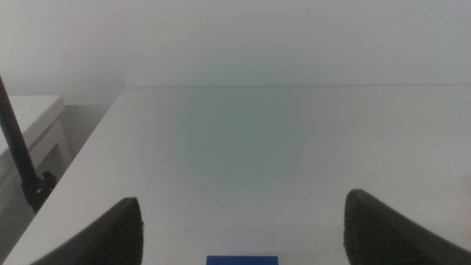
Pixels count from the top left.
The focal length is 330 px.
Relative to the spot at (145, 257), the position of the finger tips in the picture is higher.
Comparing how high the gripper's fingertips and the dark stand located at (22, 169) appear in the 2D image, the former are lower.
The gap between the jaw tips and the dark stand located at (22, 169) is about 44.6 cm.
